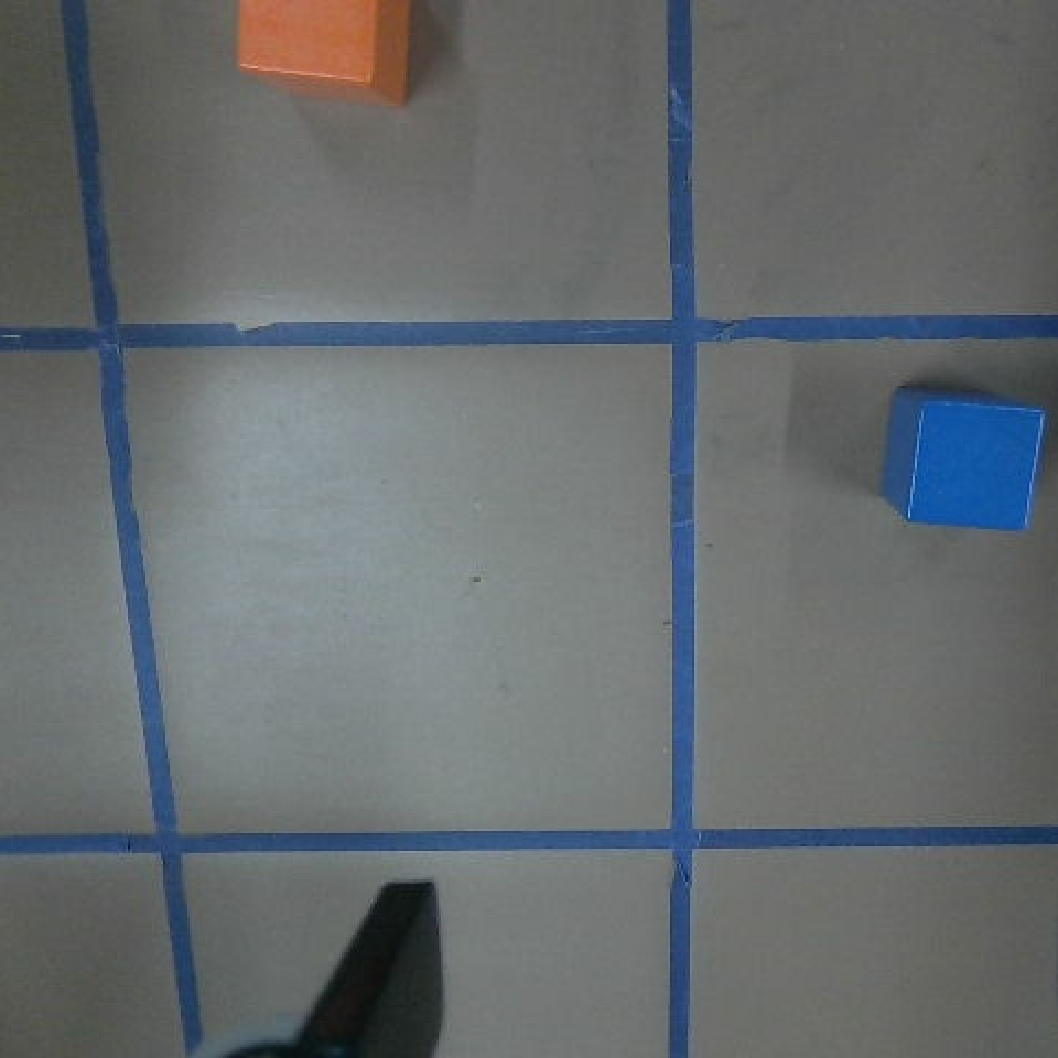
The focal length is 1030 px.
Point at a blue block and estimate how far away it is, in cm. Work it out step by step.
Location: (964, 450)
Endpoints: (886, 451), (1037, 467)
Apparent size = √((1037 - 886)² + (467 - 451)²) = 152 px
Physical size ≈ 6.2 cm
Distance from the camera = focal length · physical size / apparent size = 1030 · 6.2 / 152 = 42.0 cm
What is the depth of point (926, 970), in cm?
50.9
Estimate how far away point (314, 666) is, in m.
0.472
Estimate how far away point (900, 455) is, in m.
0.424
